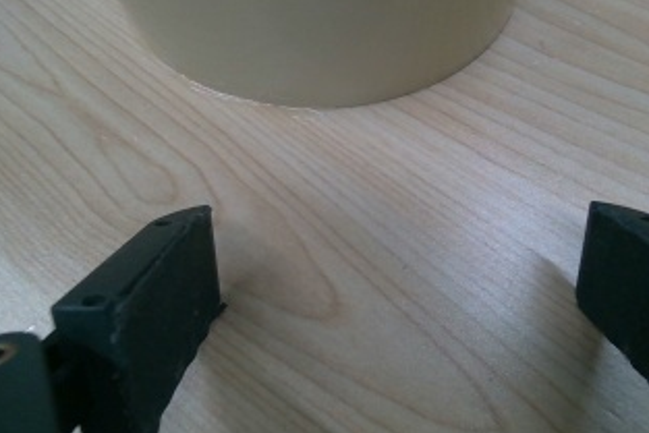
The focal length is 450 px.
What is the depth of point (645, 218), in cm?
7.9
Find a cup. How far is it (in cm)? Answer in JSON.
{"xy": [301, 25], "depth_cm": 10.1}
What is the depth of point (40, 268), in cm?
10.4
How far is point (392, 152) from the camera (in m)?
0.120
